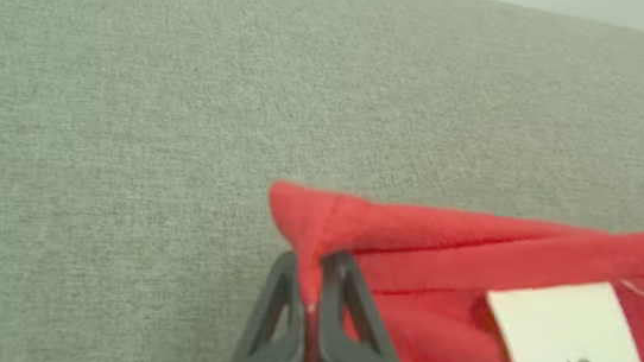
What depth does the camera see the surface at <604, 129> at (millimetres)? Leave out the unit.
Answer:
275
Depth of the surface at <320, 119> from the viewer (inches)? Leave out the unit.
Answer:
8.5
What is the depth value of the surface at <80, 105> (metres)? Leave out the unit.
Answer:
0.189
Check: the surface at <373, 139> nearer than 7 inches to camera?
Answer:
no
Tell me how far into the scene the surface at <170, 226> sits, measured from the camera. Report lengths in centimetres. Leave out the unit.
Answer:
16.5
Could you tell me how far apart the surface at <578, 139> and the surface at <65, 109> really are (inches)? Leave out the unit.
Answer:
8.2
